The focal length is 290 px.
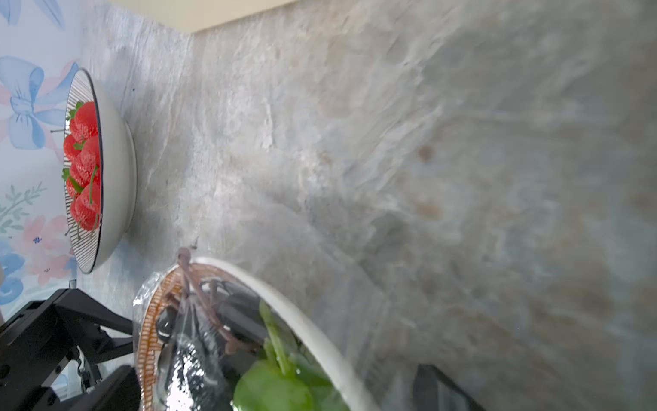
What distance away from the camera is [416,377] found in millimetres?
101

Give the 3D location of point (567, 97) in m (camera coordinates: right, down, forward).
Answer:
(0.057, -0.024, 0.082)

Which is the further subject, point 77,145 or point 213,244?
point 77,145

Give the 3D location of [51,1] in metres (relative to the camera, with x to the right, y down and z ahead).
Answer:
(-0.467, -0.324, 0.429)

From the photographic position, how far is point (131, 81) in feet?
0.894

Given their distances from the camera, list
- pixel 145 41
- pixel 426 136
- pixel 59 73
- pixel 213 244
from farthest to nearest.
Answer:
1. pixel 59 73
2. pixel 145 41
3. pixel 213 244
4. pixel 426 136

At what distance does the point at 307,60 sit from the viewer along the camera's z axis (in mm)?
131

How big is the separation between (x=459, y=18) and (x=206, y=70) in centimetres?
15.2

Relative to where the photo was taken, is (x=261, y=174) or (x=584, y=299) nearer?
(x=584, y=299)

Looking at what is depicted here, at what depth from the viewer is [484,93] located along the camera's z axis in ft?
0.301

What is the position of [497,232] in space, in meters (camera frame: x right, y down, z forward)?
(0.046, 0.007, 0.090)

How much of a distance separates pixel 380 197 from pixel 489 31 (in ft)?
0.176

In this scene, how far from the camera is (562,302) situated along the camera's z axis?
0.082m

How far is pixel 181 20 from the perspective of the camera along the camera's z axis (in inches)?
6.75

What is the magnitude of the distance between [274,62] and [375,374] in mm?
138

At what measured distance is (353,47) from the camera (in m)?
0.117

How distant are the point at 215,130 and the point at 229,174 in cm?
3.1

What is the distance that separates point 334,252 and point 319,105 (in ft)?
0.193

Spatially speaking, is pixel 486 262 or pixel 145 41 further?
pixel 145 41

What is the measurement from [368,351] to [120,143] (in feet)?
0.853

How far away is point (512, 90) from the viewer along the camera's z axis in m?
0.088

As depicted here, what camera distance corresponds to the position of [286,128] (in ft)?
0.458

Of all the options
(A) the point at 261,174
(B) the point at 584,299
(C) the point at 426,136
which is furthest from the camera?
(A) the point at 261,174
